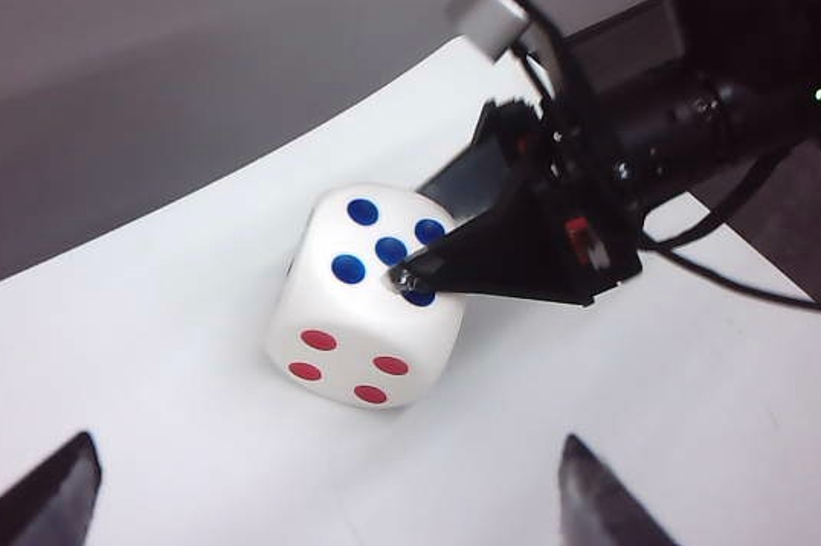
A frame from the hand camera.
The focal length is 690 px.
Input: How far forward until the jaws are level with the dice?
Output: Something like 0.161 m.
